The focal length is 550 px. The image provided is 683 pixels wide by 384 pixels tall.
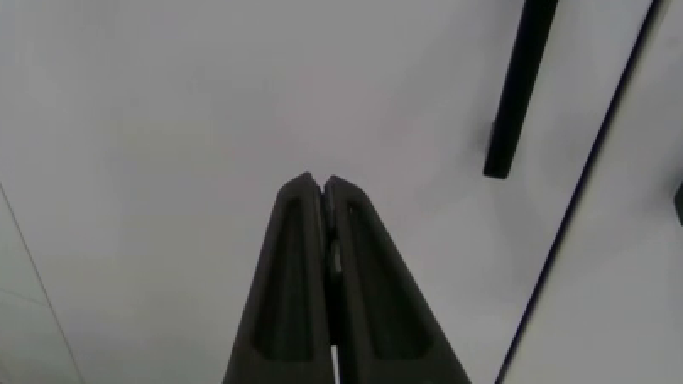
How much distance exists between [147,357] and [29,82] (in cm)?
28.3

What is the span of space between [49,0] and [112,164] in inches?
4.31

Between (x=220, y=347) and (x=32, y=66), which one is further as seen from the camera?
(x=220, y=347)

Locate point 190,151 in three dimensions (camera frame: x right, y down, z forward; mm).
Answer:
(-92, -24, 332)

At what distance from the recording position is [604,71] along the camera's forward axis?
23.0 centimetres

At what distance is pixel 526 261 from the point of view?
0.973ft

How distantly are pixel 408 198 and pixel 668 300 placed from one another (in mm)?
134

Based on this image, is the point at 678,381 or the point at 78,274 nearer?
the point at 678,381

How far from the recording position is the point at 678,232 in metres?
0.261

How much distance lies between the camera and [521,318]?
0.328 metres

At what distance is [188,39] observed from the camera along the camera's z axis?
11.26 inches

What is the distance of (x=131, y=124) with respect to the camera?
33.2cm

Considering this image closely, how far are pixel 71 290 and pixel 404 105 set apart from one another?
35.9cm

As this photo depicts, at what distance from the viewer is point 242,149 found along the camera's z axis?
0.319 m

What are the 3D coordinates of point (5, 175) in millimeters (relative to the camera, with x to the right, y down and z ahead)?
(-255, -13, 398)

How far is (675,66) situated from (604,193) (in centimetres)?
6.2

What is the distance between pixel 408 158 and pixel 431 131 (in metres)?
0.020

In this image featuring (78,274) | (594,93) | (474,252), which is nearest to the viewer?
(594,93)

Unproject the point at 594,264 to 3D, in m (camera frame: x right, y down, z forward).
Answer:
(0.123, 0.036, 0.284)

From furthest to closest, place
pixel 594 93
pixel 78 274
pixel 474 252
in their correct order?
1. pixel 78 274
2. pixel 474 252
3. pixel 594 93

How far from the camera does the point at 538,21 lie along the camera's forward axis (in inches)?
8.03

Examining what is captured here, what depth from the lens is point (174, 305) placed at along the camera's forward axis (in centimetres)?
43.6

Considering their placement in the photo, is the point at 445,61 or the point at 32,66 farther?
the point at 32,66
